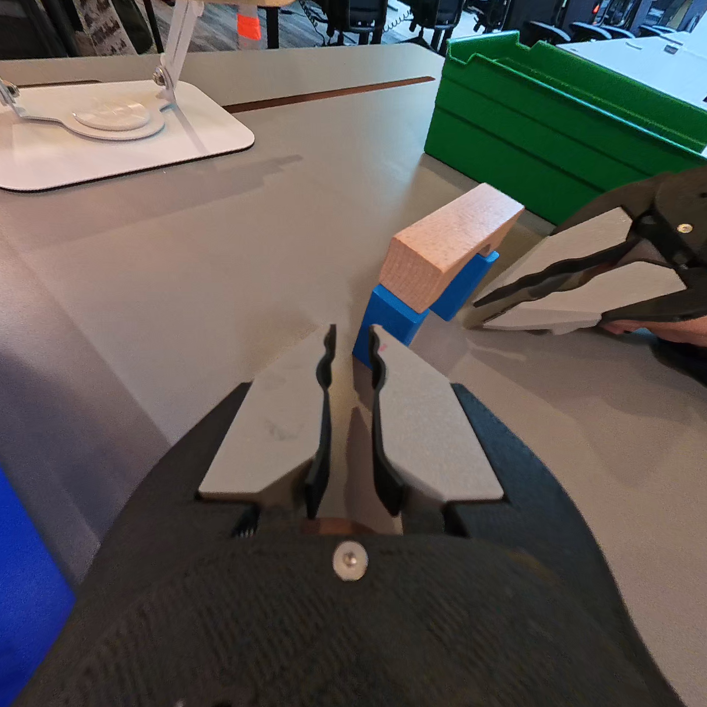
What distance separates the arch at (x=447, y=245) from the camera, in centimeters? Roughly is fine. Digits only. 14
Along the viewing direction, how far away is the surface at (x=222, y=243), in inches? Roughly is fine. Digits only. 9
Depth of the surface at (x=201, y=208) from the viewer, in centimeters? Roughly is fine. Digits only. 25
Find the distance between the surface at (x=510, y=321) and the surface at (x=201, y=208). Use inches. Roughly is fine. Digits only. 10
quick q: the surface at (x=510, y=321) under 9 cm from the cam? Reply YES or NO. NO
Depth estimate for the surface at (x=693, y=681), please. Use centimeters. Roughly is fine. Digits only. 14
